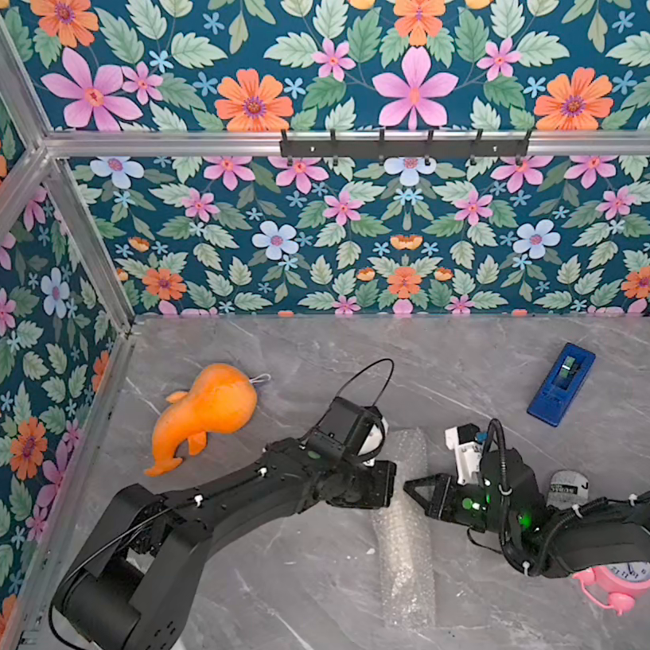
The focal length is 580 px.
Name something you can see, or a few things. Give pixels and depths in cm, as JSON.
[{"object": "blue tape dispenser box", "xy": [550, 404], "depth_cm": 102.5}, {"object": "orange plush toy", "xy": [221, 398], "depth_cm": 99.9}]
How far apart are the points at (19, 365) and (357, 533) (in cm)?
60.4
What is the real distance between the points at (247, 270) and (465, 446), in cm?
58.7
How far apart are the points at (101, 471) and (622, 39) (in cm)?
107.2
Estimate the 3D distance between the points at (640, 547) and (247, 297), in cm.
91.6
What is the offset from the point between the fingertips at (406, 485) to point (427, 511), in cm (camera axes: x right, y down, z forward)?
2.5, 1.8, -9.0
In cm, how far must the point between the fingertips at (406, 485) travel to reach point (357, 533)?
11.0
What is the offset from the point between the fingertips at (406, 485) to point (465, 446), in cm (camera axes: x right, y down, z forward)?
8.4, -6.8, -5.2
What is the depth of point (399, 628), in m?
0.831
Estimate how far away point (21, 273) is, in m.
0.932
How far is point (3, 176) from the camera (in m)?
0.883
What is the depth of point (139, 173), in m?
1.007
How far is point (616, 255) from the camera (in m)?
1.153
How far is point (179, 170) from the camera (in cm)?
100.9
